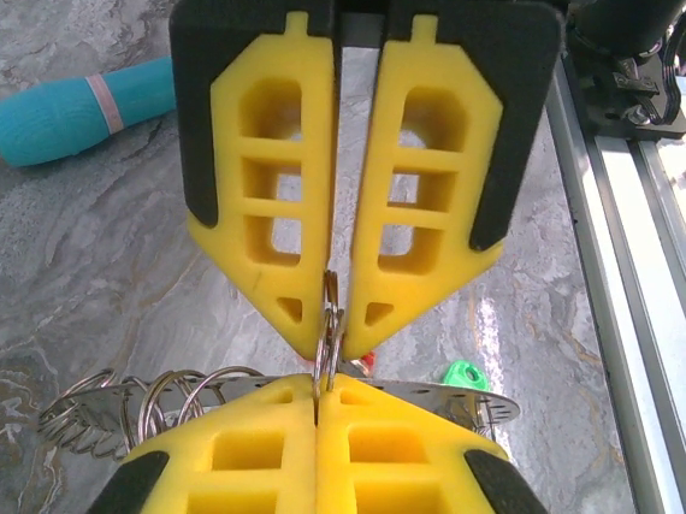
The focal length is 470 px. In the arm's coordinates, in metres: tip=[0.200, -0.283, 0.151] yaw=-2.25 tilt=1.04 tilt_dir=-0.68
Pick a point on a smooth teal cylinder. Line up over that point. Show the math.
Smooth teal cylinder: pixel (51, 122)
Where the gripper would land: (313, 481)
Offset right in the picture ≈ -0.151 m
Offset up in the picture ≈ 0.176 m
Picture right, in the arm's axes = (cos(yaw), sin(yaw)) = (cos(-2.25), sin(-2.25)) = (-0.628, -0.778)
Picture up, in the arm's axes = (-sin(yaw), cos(yaw)) = (0.778, -0.628)
Move = offset right * picture right + offset up * picture up = -0.151 * (-0.628, -0.778) + 0.176 * (0.778, -0.628) = (0.232, 0.007) m
Target = tip + move = (0.200, -0.283) + (0.232, 0.007) = (0.432, -0.276) m
Length of the move = sqrt(0.232^2 + 0.007^2) = 0.232 m
Already lined up (within 0.02 m)? 0.232 >= 0.02, so no
